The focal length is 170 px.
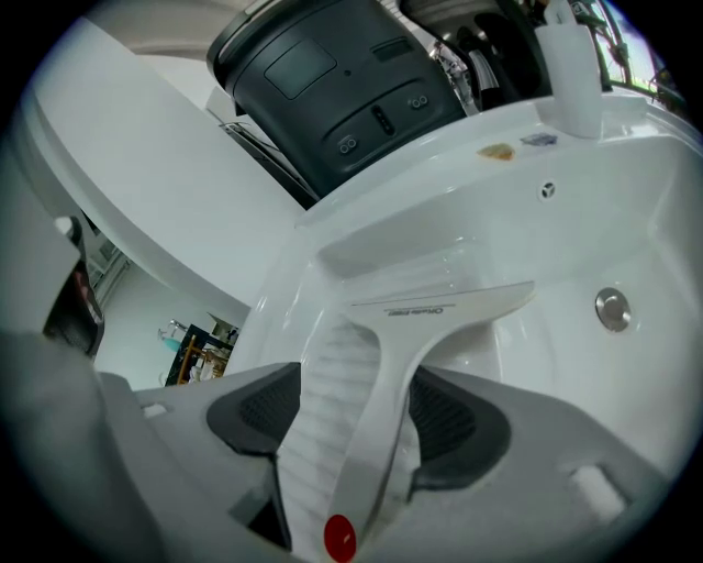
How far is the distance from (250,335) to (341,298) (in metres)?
0.12

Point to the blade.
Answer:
(438,306)

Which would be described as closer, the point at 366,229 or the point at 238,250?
the point at 366,229

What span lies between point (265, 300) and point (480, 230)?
10.18 inches

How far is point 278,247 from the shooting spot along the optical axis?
0.26 metres

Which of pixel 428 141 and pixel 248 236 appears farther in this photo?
pixel 248 236

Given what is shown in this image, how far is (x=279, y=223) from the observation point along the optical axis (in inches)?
10.69

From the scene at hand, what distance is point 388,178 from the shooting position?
19.8 cm

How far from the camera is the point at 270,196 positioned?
26.6 cm

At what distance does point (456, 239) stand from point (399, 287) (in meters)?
0.08

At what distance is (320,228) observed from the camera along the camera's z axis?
247 mm

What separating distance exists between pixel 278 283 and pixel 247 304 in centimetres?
5.1

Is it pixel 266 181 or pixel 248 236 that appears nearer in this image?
pixel 248 236

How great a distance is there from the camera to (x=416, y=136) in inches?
13.88

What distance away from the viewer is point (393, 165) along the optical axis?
192 millimetres

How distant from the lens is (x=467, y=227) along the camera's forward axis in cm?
14.2

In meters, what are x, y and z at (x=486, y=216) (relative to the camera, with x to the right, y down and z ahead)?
(0.127, -0.064, 0.128)

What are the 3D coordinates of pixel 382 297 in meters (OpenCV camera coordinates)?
(0.033, 0.016, 0.181)
